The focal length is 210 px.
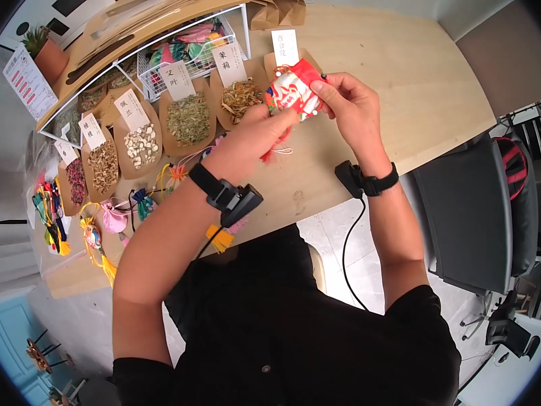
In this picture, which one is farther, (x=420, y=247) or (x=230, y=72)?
(x=230, y=72)

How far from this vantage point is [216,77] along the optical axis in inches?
14.62

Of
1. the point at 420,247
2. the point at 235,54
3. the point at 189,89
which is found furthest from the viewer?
the point at 189,89

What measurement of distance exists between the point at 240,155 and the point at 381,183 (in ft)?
0.68

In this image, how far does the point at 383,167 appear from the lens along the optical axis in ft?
0.88

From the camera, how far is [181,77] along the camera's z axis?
34.3 centimetres

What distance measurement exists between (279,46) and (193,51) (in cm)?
19.2

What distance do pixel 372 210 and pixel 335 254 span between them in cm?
86.2

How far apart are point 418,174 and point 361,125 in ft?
3.41

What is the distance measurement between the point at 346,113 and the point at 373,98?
4.8 cm

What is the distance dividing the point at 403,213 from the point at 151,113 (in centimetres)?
53.6

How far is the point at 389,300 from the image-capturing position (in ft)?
0.97

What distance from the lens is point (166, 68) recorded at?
309 millimetres

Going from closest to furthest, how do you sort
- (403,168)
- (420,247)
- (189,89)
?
(420,247) < (189,89) < (403,168)

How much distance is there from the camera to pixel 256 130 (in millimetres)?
246

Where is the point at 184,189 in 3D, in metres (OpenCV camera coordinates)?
(-0.105, -0.016, 0.237)

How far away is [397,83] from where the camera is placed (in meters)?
0.43

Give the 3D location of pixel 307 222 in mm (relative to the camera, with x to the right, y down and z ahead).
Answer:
(200, 109, 1127)

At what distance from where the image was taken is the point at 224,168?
0.796 ft

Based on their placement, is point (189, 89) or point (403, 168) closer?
point (189, 89)

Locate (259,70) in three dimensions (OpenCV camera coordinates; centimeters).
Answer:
(-2.4, -28.5, 38.4)

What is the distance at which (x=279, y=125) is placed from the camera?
253 millimetres
